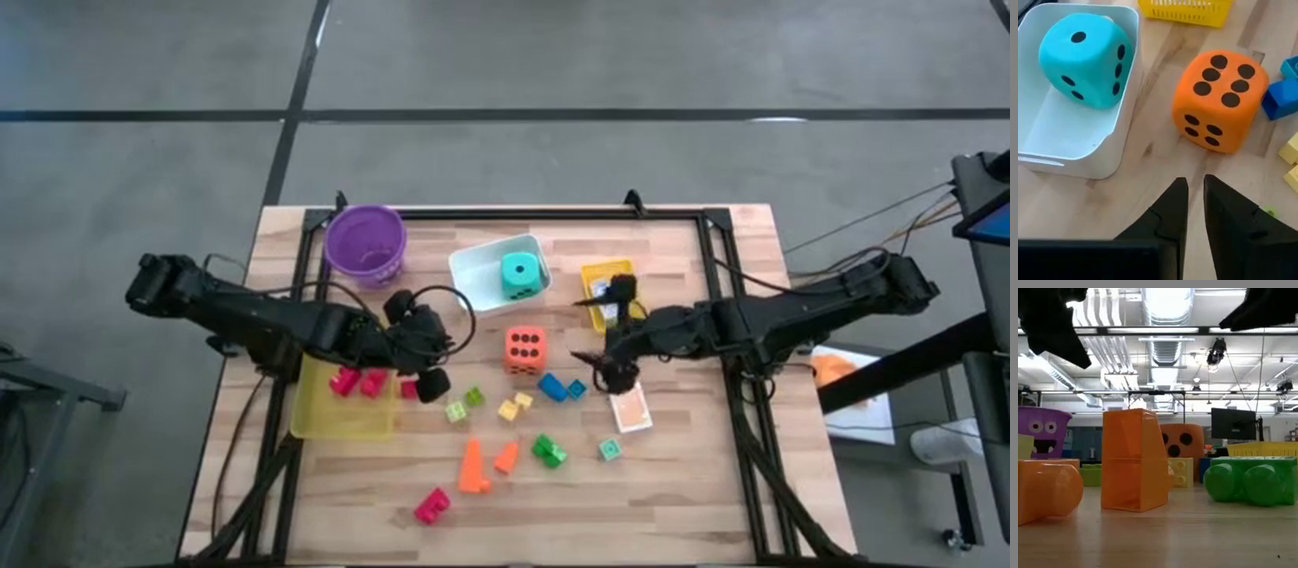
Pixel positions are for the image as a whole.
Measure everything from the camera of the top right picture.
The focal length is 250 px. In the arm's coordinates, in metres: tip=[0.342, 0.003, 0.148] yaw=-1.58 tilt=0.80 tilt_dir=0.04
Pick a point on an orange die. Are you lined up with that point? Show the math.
Orange die: pixel (1220, 102)
Where the gripper would land, going straight down: (1191, 231)
Offset right in the image: about 0.029 m
Offset up in the image: about 0.099 m
Image right, in the arm's axes = (cos(yaw), sin(yaw)) = (cos(-1.58), sin(-1.58)) = (-0.009, -1.000)
Image up, in the arm's axes = (-sin(yaw), cos(yaw)) = (1.000, -0.009)
Move = offset right * image right + offset up * image up = 0.029 * (-0.009, -1.000) + 0.099 * (1.000, -0.009) = (0.099, -0.030) m
Target = tip + move = (0.342, 0.003) + (0.099, -0.030) = (0.441, -0.027) m
Length of the move = sqrt(0.099^2 + (-0.030)^2) = 0.103 m
Lined up (within 0.02 m)? 0.103 >= 0.02, so no
